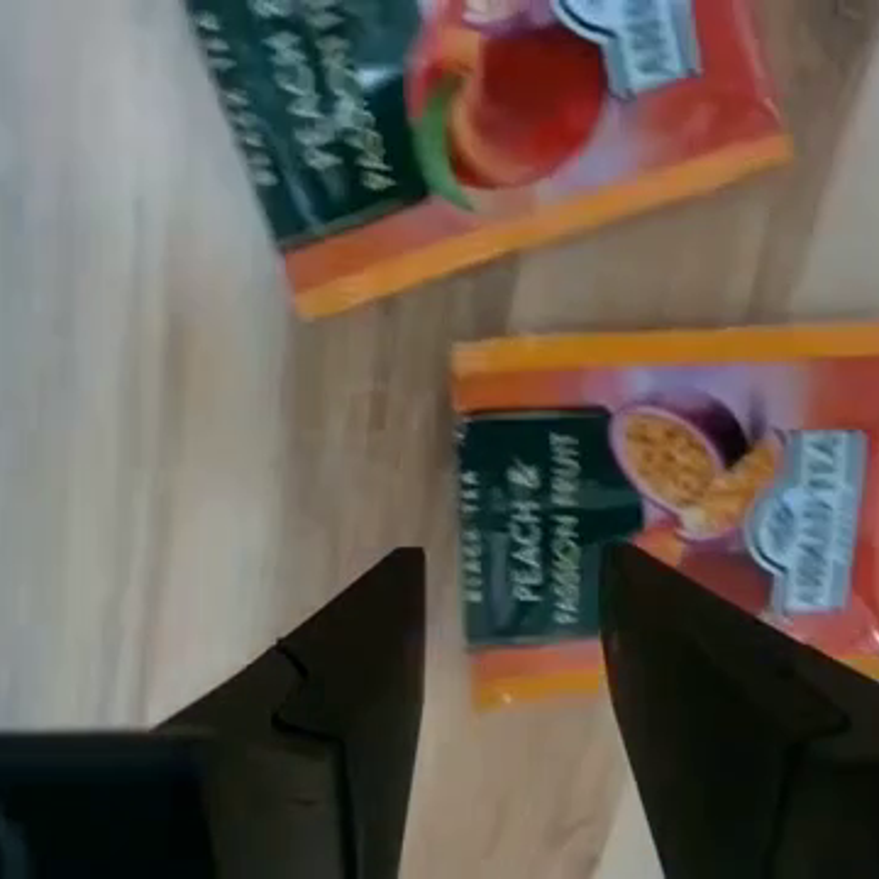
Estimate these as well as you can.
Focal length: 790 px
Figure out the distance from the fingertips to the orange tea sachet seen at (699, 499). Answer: About 3.8 cm.
